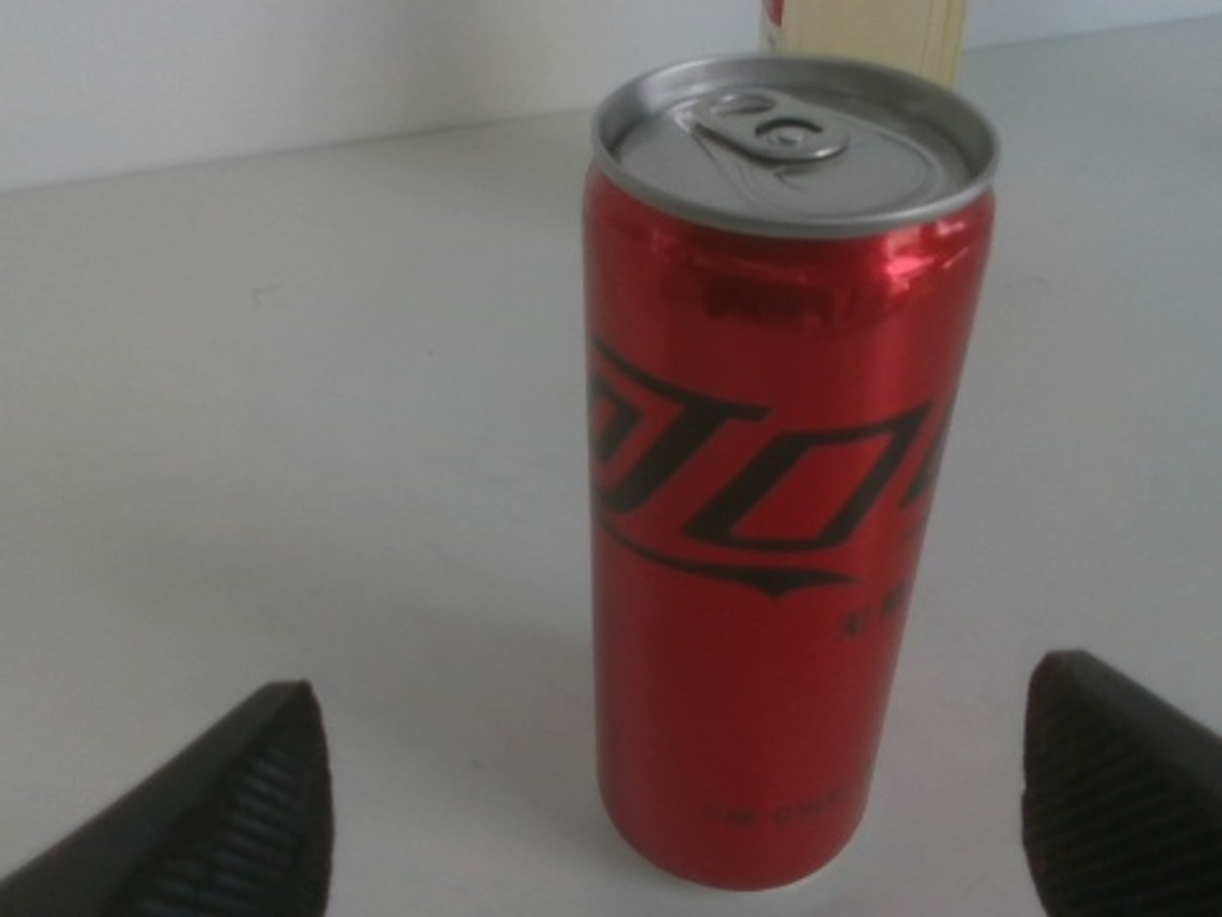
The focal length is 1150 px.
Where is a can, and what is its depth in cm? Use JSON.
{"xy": [787, 207], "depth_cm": 13.2}
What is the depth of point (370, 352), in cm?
38.4
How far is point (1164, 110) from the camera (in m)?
0.55
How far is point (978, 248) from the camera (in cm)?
15.2
